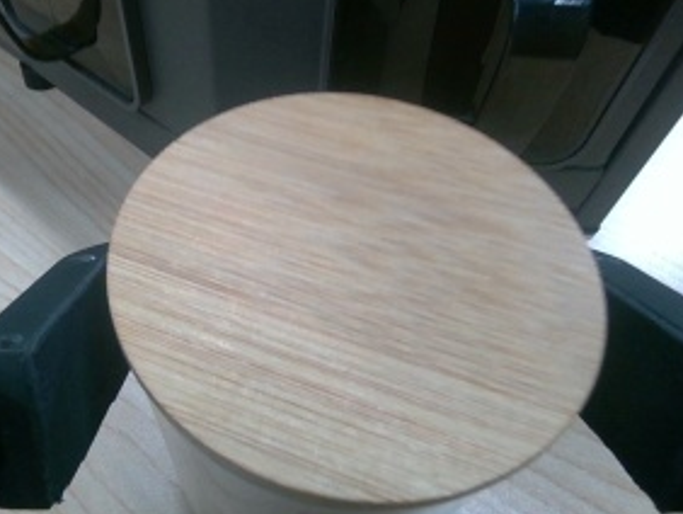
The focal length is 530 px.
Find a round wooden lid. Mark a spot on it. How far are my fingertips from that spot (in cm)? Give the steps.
Where the fingertips would meet: at (330, 275), depth: about 11.2 cm
Round wooden lid: at (357, 301), depth: about 6.1 cm
Ahead = object depth - fingertip depth = 6.1 - 11.2 = -5.1 cm
Right of the fingertips: about -0.1 cm
Down from the fingertips: about -0.1 cm
Straight-line distance = sqrt(ahead^2 + right^2 + down^2) = sqrt((-5.1)^2 + (-0.1)^2 + (-0.1)^2) = 5.1 cm
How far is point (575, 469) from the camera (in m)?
0.139
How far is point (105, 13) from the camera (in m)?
0.153
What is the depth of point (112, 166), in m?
0.205
